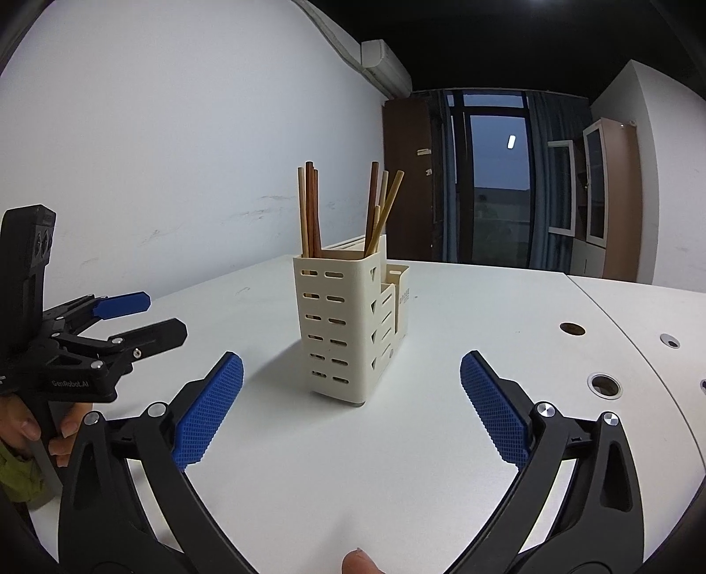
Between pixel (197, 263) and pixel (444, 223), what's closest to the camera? pixel (197, 263)
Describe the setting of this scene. It is an indoor room with white walls, a large white table, and a tall window with curtains at the back.
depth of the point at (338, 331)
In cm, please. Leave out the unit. 25.5
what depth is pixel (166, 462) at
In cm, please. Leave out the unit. 4.5
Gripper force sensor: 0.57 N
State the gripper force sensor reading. 0.57 N
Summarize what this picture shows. A cream slotted holder with several wooden sticks stands on a white table between two gripper jaws with blue pads, while a hand holds another black gripper at the left.
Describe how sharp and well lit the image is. The image is fairly sharp, with soft, even light on the foreground and a dark ceiling.
